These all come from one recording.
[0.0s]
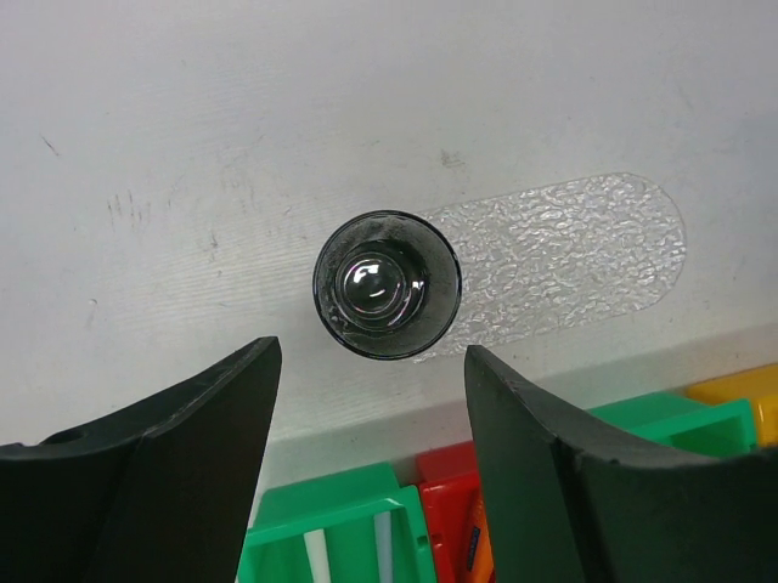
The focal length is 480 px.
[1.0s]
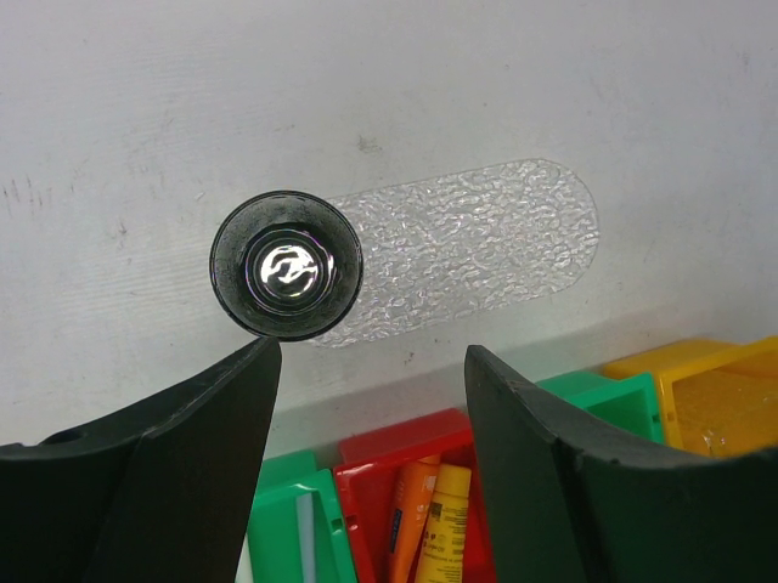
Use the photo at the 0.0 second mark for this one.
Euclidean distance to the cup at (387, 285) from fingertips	19.3 cm
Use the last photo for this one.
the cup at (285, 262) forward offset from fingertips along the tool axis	15.3 cm
